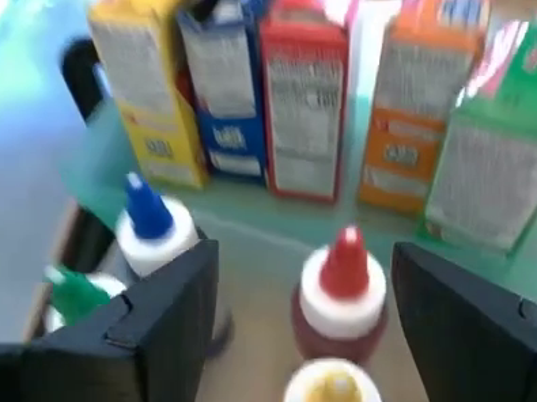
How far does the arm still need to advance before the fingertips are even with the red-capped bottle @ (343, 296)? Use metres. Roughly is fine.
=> 0.02
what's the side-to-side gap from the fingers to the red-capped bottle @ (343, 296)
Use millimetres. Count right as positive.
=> 14
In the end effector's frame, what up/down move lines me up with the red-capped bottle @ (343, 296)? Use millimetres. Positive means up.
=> -23
